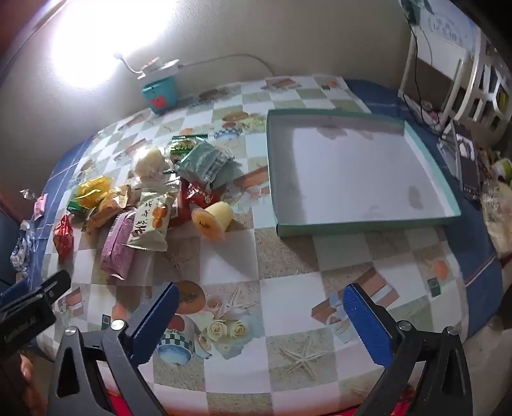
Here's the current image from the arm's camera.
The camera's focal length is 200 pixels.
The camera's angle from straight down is 36 deg.
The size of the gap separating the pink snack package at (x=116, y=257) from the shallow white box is 181 mm.
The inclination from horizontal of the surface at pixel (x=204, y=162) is 27 deg.
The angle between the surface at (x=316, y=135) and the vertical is 87 deg.
